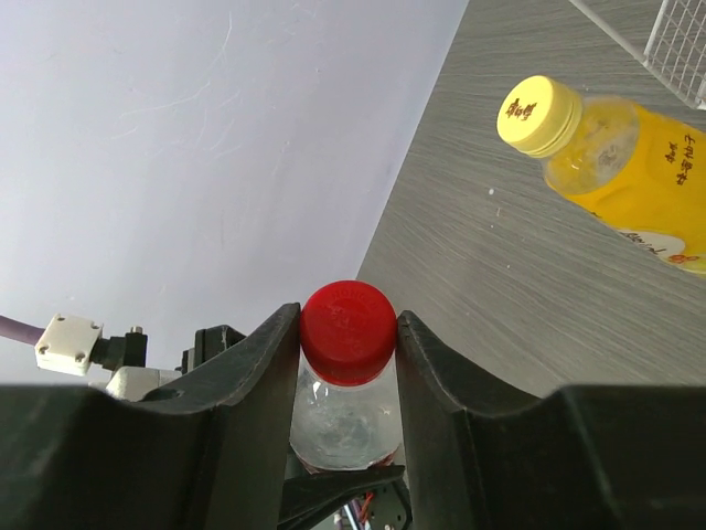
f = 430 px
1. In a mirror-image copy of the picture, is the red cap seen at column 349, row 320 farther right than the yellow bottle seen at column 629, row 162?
Yes
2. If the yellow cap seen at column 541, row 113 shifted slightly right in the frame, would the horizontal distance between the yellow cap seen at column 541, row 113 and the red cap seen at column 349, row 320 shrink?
No
